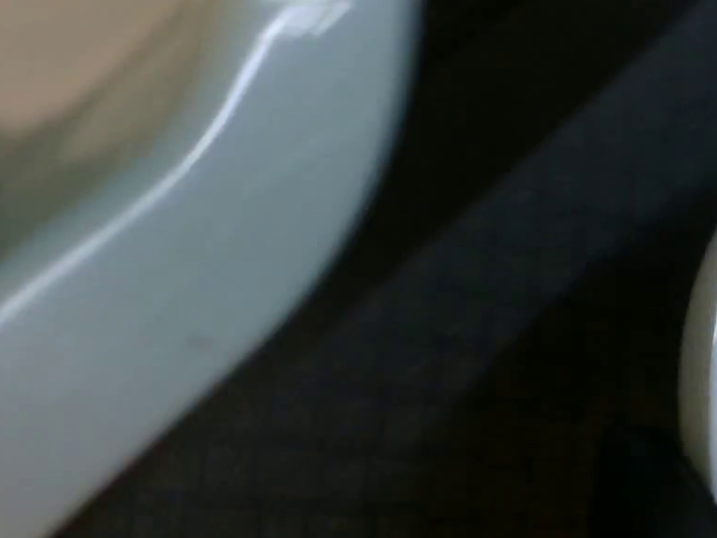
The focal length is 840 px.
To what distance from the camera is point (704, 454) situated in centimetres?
11.5

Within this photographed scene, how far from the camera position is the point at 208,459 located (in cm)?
14.0

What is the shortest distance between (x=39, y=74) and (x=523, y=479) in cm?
11.0

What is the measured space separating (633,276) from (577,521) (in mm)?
52

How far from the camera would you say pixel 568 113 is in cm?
17.7

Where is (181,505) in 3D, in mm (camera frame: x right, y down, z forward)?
(-29, 38, 136)

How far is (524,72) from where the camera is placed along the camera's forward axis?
0.571 feet

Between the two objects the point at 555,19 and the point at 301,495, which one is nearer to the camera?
the point at 301,495

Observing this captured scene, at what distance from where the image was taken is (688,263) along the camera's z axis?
0.18 m

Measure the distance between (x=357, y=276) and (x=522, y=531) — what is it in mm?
56

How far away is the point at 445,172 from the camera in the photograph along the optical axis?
164 mm

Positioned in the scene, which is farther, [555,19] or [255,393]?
[555,19]

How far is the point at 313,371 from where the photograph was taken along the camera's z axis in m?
0.15

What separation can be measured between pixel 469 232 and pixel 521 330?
0.02 metres

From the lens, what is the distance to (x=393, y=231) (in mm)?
159

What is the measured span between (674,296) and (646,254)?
1.1 cm

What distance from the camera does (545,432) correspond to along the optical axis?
0.526 ft

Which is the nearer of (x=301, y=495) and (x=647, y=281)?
(x=301, y=495)

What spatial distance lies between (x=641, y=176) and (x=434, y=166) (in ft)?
0.16

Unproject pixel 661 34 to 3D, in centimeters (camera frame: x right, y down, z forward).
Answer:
(6.8, -5.3, 19.0)

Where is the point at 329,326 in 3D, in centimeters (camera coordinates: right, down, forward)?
(-0.5, 1.0, 15.2)
